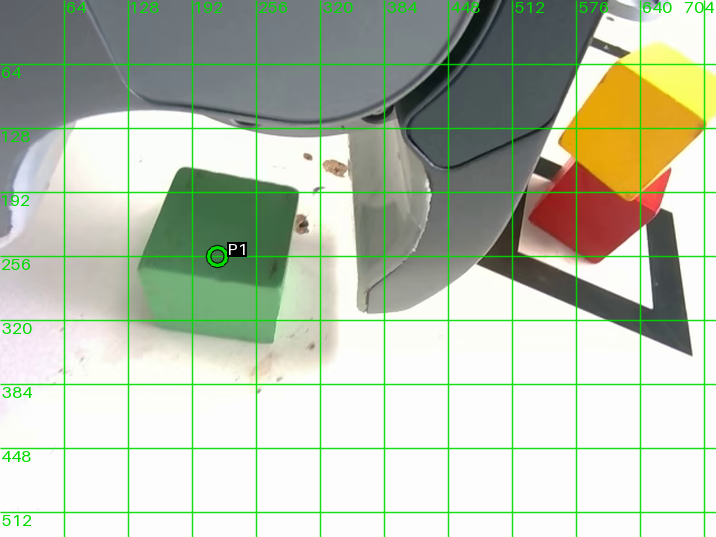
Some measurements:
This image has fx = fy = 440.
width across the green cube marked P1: 0.04 m.
